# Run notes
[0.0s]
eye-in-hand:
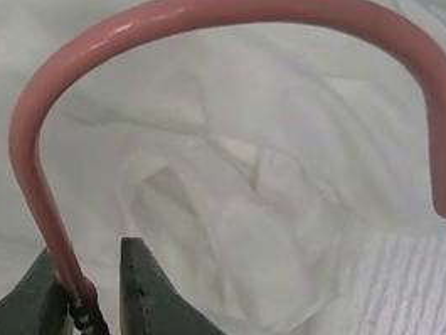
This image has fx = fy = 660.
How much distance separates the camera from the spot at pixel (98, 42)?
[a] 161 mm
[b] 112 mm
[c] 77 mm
c

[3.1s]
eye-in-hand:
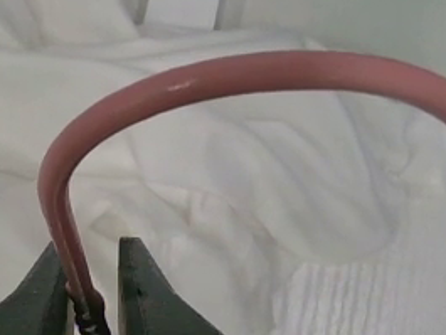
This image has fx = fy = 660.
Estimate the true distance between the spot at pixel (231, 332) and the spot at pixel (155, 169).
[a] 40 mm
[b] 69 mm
b

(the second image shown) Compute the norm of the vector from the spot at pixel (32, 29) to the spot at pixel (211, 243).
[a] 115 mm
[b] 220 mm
a

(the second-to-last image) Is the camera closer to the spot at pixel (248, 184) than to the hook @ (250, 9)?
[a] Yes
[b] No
b

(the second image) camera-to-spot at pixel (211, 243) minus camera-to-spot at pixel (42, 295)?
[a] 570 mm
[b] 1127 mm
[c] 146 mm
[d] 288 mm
c

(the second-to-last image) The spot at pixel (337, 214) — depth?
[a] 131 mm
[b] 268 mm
b

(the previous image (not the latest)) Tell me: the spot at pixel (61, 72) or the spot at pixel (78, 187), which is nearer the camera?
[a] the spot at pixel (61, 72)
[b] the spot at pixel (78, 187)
a

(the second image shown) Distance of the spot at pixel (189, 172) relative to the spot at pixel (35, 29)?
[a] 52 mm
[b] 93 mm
b

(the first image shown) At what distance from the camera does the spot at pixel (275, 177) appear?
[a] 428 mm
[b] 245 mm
b

